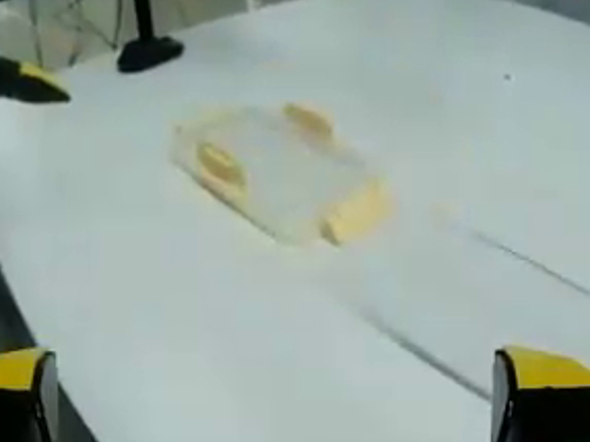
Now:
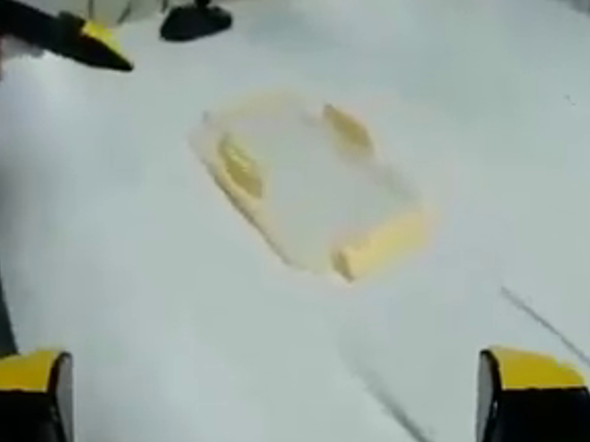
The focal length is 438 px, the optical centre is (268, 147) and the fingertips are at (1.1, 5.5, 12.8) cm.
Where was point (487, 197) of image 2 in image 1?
[445, 164]
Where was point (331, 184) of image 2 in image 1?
[304, 171]
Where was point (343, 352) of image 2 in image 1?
[345, 302]
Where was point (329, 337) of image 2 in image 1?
[329, 293]
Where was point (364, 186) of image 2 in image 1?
[335, 167]
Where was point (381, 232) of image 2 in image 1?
[358, 202]
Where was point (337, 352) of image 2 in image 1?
[339, 303]
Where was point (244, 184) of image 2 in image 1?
[227, 179]
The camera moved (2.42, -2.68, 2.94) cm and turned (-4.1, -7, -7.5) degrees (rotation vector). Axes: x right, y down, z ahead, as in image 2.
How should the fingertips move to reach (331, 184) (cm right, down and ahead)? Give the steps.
In image 1: (304, 171)
Lens distortion: small
Corrected for the turn = (304, 171) rotated by (4.1, 7, 7.5) degrees = (357, 148)
Parallax in y = 148 - 184 = -36 px
Pixels from centre = 148 - 147 = 1 px
Depth = (focal length * move down - pixels from centre * move ahead) / parallax = (438 * (-2.68) - 1 * 2.94) / (-36) = (-1173.84 - 2.94) / (-36) = -1176.78 / (-36) = 32.7 cm
Right of the camera = (x - centre x) * depth / focal length = (331 - 268) * 32.7 / 438 = 4.7 cm
Down from the camera = (y - centre y) * depth / focal length = (184 - 147) * 32.7 / 438 = 2.8 cm
From the fingertips = (right, down, depth) - fingertips = (4.7, 2.8, 32.7) - (1.1, 5.5, 12.8) = (3.6, -2.7, 19.9) cm
Between the fingers? no
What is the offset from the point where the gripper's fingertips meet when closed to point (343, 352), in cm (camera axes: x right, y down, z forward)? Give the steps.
In image 1: (345, 302)
Lens distortion: too large to triangulate
Depth: about 20.7 cm
Right of the camera: about 3.9 cm
Down from the camera: about 10.6 cm
From the fingertips = (right, down, depth) - fingertips = (3.9, 10.6, 20.7) - (1.1, 5.5, 12.8) = (2.8, 5.1, 7.9) cm
Between the fingers? no
